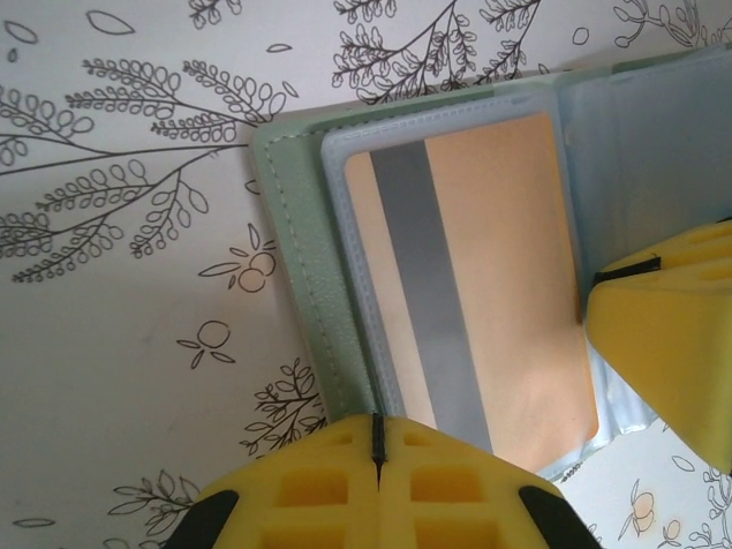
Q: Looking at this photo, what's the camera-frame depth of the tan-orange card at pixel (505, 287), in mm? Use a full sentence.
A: Measured from the camera, the tan-orange card at pixel (505, 287) is 105 millimetres away.
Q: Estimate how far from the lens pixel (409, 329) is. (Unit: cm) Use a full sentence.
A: From the lens, pixel (409, 329) is about 9.7 centimetres away.
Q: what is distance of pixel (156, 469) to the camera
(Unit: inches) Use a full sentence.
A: Seen from the camera, pixel (156, 469) lies at a depth of 3.4 inches.
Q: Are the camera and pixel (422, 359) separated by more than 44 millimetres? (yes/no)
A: yes
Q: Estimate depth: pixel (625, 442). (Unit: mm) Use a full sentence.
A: Pixel (625, 442) lies at roughly 138 millimetres from the camera.
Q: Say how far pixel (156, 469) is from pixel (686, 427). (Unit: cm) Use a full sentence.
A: distance from pixel (156, 469) to pixel (686, 427) is roughly 10.1 centimetres
